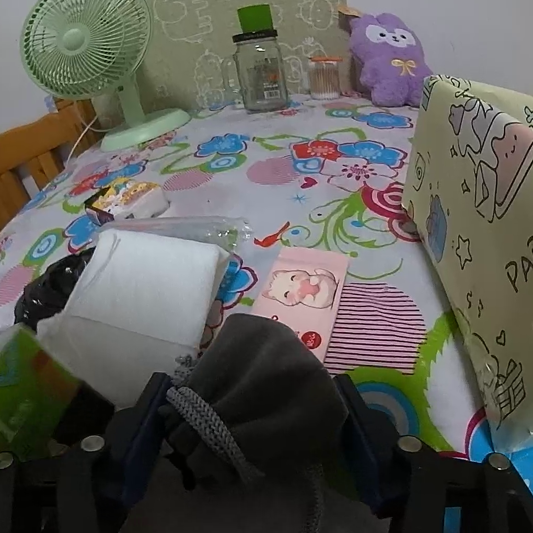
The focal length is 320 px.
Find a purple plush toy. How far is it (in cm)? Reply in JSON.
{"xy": [390, 53], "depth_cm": 37.0}
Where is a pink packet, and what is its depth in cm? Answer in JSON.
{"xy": [303, 284], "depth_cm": 15.5}
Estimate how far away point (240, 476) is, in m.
0.083
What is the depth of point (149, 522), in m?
0.096
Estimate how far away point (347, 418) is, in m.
0.090
